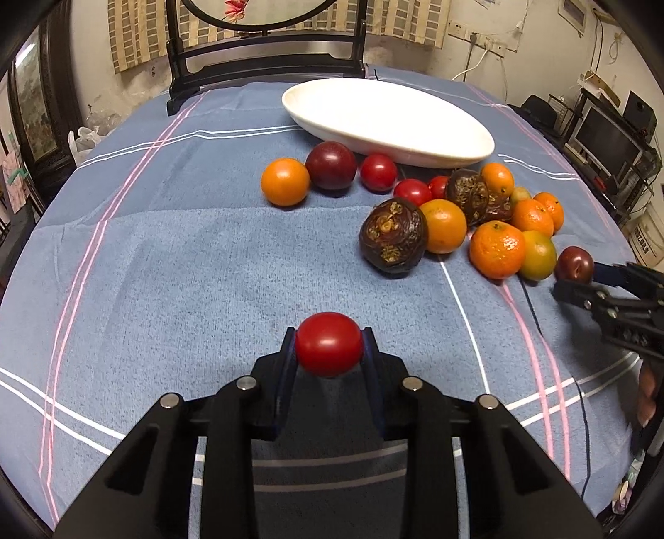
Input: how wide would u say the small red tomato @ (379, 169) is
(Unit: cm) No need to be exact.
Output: 3 centimetres
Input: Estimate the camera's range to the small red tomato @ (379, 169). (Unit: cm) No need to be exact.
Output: 19 centimetres
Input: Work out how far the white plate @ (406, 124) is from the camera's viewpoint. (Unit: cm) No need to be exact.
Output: 28 centimetres
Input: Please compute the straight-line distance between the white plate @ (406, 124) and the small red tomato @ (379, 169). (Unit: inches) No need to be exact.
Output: 6 inches
